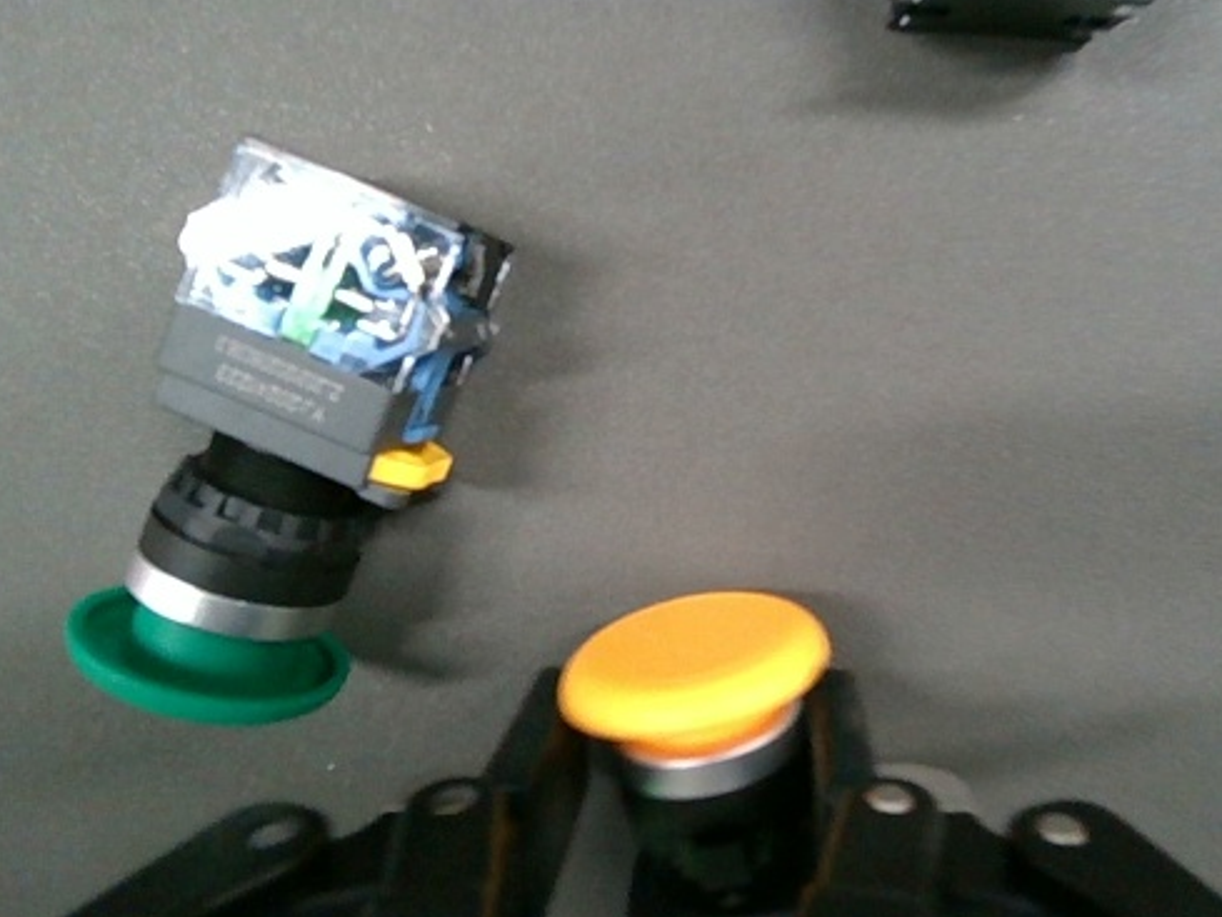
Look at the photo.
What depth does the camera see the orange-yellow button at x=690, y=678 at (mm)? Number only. 137
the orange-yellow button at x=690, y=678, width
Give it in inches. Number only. 1.5
